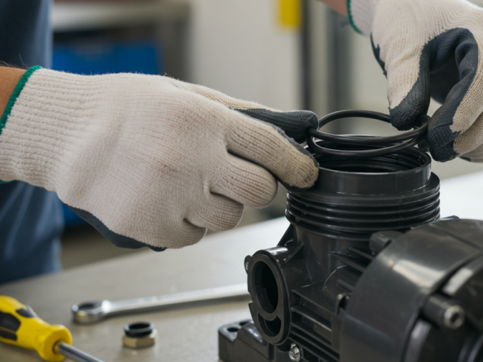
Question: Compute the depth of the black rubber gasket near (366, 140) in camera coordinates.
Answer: 0.705 m or so.

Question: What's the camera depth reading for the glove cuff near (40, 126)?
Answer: It's 0.693 m away.

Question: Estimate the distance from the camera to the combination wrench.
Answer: About 0.780 m from the camera.

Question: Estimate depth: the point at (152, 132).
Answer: 0.677 m from the camera.

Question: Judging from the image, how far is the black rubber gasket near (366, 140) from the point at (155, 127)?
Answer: That's roughly 0.154 m.

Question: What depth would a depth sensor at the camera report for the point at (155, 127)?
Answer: 0.677 m, roughly.

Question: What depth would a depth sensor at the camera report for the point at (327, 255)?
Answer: About 0.687 m from the camera.

